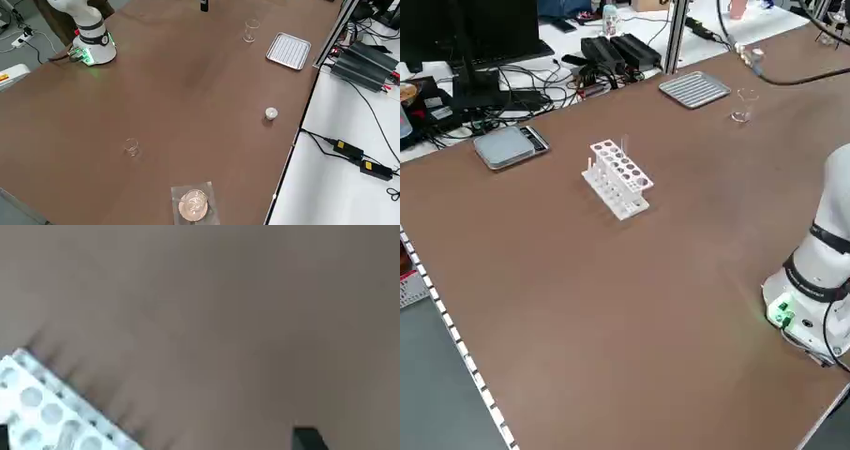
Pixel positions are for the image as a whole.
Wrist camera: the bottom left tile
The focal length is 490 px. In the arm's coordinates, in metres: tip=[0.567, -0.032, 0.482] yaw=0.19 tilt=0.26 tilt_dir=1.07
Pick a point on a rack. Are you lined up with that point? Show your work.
Rack: at (66, 443)
Where the gripper would land: (118, 340)
Error right in the picture ~ -0.057 m
Error up in the picture ~ -0.104 m
Picture right, in the arm's axes = (cos(yaw), sin(yaw)) = (cos(0.19), sin(0.19)) = (0.982, 0.189)
Picture up, in the arm's axes = (-sin(yaw), cos(yaw)) = (-0.189, 0.982)
Move = error right * picture right + error up * picture up = -0.057 * (0.982, 0.189) + (-0.104) * (-0.189, 0.982) = (-0.036, -0.113) m
Goal = tip + move = (0.567, -0.032) + (-0.036, -0.113) = (0.531, -0.145) m
Distance to move = sqrt((-0.036)**2 + (-0.113)**2) = 0.119 m
Lined up (within 0.02 m)? 0.119 >= 0.02, so no
